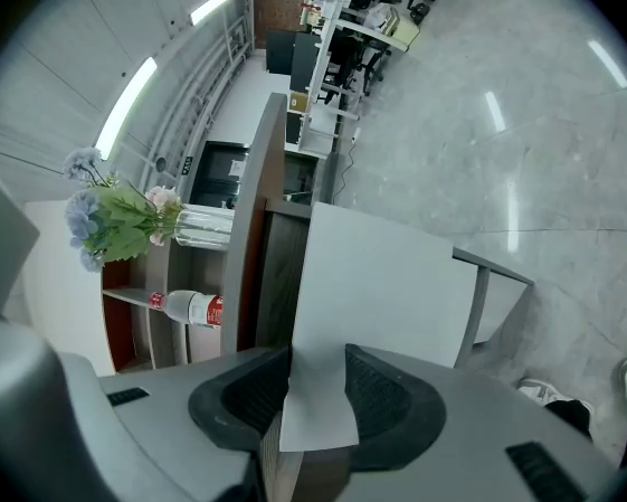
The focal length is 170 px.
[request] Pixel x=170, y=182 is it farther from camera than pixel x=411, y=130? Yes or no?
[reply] Yes
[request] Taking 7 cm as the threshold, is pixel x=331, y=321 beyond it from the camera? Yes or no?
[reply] Yes
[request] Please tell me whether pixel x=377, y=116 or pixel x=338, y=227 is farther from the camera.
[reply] Pixel x=377, y=116
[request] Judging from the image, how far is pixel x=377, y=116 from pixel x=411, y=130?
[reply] 78.6 cm
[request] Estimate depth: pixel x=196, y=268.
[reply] 48.2 cm
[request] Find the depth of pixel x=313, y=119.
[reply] 288.4 cm
